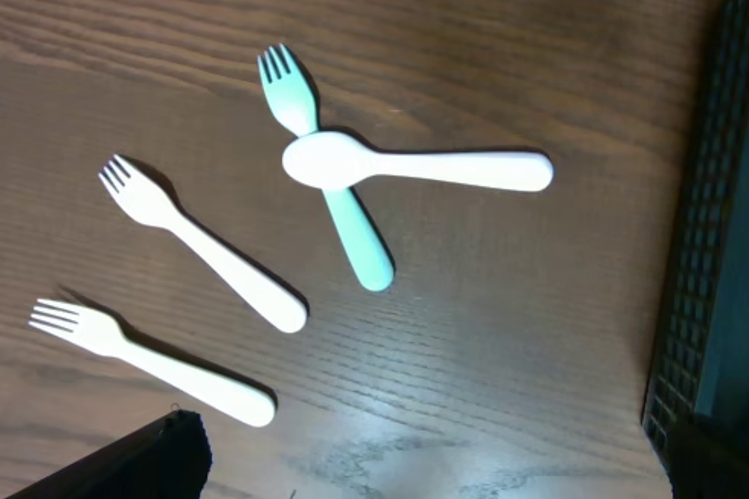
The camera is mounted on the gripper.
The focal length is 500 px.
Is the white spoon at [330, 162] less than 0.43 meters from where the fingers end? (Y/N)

Y

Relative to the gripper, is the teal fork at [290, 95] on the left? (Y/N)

Y

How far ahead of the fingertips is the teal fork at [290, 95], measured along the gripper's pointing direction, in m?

0.234 meters from the fingertips.

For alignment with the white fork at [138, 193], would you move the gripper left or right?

Easy: left.

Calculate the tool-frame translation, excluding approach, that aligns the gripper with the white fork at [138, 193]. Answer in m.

Shift 0.182 meters left and 0.023 meters down.

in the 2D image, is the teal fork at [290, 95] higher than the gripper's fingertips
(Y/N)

Y.

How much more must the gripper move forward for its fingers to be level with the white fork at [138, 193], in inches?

About 8.7 inches.

